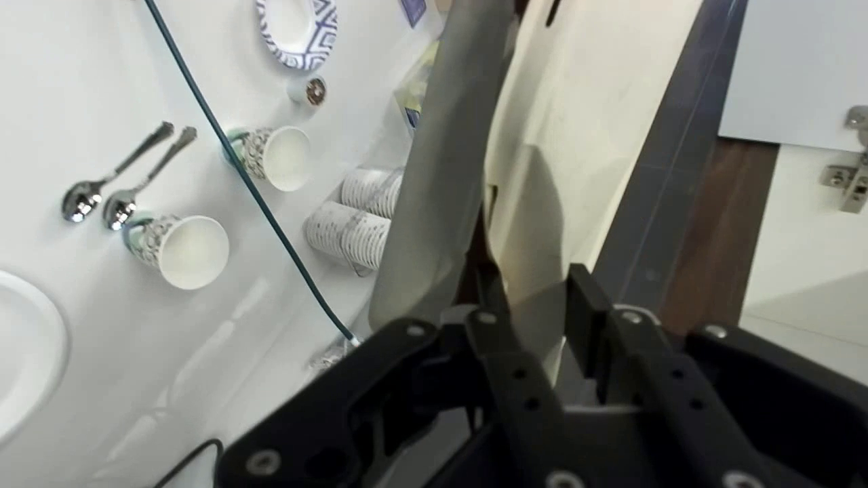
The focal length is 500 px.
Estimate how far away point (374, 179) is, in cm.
91.0
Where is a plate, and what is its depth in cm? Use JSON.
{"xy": [296, 21], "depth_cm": 75.2}
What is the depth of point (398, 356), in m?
0.109
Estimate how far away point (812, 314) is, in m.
0.643
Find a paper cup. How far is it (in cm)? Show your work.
Pixel: (179, 245)
Edge pixels: (175, 286), (176, 216)
Size in the image = sqrt((176 - 175)**2 + (286 - 216)**2) = 70 px
Physical size ~ 8.1 cm
Depth = focal length * physical size / size in the image = 500 * 8.1 / 70 = 57.9 cm
